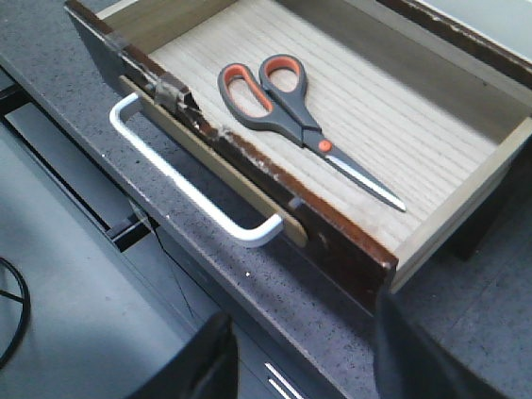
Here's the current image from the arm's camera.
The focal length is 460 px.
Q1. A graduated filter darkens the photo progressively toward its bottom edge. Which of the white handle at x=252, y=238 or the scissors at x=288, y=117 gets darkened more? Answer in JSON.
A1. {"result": "the white handle"}

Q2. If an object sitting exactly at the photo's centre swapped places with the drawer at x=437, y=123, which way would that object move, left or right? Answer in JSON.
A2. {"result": "right"}

